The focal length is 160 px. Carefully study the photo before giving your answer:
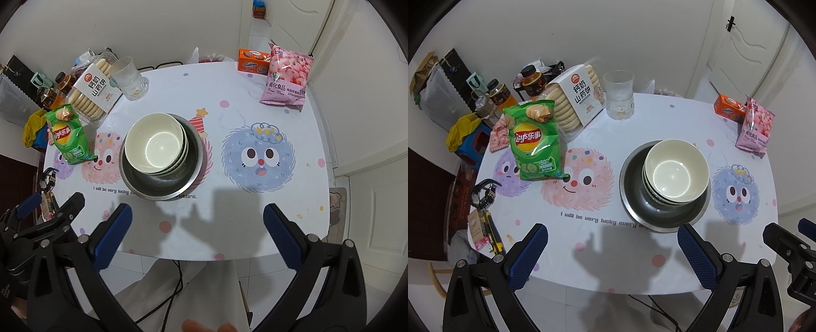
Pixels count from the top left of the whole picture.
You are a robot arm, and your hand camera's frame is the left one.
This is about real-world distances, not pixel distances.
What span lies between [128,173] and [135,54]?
102.0cm

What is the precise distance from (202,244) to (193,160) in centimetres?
18.7

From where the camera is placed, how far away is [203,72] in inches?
16.51

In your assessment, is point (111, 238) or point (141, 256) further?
point (141, 256)

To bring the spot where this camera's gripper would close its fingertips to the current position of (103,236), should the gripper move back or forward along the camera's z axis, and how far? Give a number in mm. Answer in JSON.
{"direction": "back", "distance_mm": 58}

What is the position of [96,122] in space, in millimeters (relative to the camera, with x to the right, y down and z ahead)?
(-318, -119, 408)

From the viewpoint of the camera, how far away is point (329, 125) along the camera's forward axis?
3.179 ft

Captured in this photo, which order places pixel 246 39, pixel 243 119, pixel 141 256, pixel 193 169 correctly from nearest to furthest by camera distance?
pixel 193 169, pixel 243 119, pixel 246 39, pixel 141 256

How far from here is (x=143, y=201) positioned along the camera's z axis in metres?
0.349

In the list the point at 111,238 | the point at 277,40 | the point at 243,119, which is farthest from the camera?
the point at 277,40

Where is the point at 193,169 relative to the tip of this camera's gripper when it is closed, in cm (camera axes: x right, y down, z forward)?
(-0.7, -1.9, 17.5)

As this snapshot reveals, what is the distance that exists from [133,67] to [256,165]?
0.396m

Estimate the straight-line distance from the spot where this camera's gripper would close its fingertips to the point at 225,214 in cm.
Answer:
21.8

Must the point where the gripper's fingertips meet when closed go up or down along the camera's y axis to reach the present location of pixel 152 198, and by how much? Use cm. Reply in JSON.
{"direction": "down", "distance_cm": 3.9}

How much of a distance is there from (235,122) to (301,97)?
201 mm

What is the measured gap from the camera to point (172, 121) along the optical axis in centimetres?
28.4

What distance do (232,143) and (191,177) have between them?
0.135m

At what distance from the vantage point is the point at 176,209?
0.336 m

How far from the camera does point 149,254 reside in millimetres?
316

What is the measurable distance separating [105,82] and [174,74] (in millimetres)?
214

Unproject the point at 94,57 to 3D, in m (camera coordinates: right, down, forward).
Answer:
(-0.691, -0.694, 0.717)

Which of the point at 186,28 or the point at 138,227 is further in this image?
the point at 186,28

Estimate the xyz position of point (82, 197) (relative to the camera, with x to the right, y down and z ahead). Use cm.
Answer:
(-12.7, 4.2, 13.8)

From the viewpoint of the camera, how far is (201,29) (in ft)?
2.414

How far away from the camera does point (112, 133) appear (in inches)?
15.93

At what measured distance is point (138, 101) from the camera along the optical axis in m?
0.419

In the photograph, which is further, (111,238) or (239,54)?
(239,54)
